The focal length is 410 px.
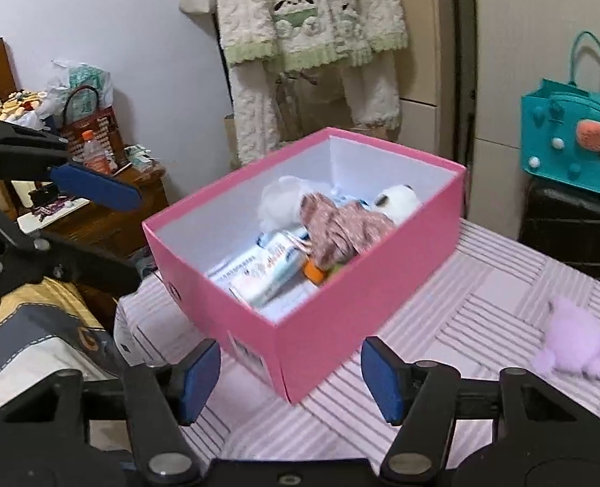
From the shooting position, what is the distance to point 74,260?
0.147 m

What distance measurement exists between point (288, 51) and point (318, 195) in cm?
67.7

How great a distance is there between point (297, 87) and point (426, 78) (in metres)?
0.515

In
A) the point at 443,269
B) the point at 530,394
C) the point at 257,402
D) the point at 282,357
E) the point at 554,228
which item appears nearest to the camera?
the point at 530,394

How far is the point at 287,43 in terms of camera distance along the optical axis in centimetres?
91.0

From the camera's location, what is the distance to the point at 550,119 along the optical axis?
2.358 feet

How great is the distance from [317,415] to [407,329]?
0.404ft

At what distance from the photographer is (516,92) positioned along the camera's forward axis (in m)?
0.895

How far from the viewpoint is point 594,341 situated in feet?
0.932

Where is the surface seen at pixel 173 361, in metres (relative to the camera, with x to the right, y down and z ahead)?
(-0.124, 0.115, 0.373)

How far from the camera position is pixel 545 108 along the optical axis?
0.712 metres

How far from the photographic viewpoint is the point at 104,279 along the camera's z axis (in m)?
0.156

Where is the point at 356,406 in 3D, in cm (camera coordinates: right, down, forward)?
(4.8, 13.5, 31.4)

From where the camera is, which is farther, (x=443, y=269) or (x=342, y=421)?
(x=443, y=269)

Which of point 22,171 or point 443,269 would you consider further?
point 443,269

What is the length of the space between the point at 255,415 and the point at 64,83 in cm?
118.9

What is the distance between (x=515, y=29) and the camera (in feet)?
2.630

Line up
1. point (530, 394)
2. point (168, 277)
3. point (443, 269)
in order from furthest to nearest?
point (443, 269) > point (168, 277) > point (530, 394)

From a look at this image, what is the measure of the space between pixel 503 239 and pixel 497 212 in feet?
2.443

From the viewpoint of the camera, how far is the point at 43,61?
1.031m

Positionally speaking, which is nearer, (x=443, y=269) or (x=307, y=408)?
(x=307, y=408)

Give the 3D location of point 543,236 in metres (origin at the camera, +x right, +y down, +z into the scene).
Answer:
(0.569, -0.020, 0.828)

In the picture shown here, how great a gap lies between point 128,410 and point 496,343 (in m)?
0.352
